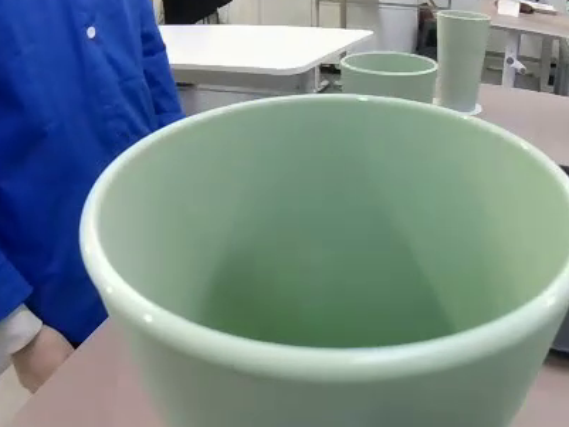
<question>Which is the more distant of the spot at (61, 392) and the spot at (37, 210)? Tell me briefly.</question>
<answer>The spot at (37, 210) is farther.</answer>
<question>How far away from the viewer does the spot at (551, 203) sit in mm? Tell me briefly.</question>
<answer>Roughly 80 mm from the viewpoint.</answer>
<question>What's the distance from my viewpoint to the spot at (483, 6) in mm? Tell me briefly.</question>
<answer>The spot at (483, 6) sits about 2339 mm away.</answer>
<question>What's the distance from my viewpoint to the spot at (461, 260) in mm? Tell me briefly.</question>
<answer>Close to 108 mm.</answer>
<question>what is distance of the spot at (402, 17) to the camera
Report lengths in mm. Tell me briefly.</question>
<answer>Somewhere near 3974 mm.</answer>
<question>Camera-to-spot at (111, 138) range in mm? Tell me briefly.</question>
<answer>The camera is 591 mm from the spot at (111, 138).</answer>
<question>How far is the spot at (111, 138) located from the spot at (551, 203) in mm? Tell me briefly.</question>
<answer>roughly 577 mm</answer>
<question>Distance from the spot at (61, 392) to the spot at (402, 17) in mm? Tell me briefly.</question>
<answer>About 4193 mm.</answer>
